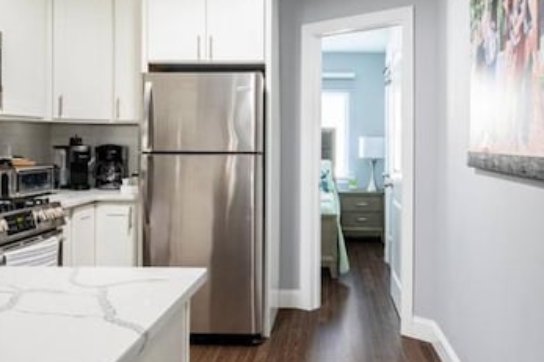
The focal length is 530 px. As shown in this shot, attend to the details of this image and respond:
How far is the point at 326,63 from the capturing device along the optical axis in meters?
6.99

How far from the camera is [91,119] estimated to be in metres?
3.71

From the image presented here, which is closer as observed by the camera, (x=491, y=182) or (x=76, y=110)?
(x=491, y=182)

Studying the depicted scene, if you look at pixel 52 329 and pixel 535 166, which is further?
pixel 535 166

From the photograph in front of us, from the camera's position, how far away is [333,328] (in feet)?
12.0

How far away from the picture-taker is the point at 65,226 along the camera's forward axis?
124 inches

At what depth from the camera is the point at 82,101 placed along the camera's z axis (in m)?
3.67

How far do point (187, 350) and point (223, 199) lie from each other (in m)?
1.92

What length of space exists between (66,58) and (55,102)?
302 millimetres

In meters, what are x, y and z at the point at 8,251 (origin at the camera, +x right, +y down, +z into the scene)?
(-1.20, 0.31, 2.58)

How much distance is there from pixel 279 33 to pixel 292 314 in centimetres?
209

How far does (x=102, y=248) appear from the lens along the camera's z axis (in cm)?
350

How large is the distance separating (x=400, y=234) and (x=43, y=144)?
2.71 m

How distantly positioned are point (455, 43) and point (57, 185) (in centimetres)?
287

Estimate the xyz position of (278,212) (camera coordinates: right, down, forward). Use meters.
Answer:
(0.06, 0.22, 3.93)

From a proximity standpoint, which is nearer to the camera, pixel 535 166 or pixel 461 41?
pixel 535 166

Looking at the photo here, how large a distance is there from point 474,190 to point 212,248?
167cm

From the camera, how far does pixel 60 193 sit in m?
3.56

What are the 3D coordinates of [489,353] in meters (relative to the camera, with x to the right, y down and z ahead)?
(0.93, 0.73, 2.24)

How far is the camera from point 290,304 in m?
4.10

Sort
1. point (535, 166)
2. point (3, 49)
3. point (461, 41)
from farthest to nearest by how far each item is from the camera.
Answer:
1. point (3, 49)
2. point (461, 41)
3. point (535, 166)

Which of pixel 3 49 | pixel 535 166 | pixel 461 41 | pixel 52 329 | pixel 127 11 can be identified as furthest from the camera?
pixel 127 11

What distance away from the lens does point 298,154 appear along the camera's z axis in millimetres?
3955
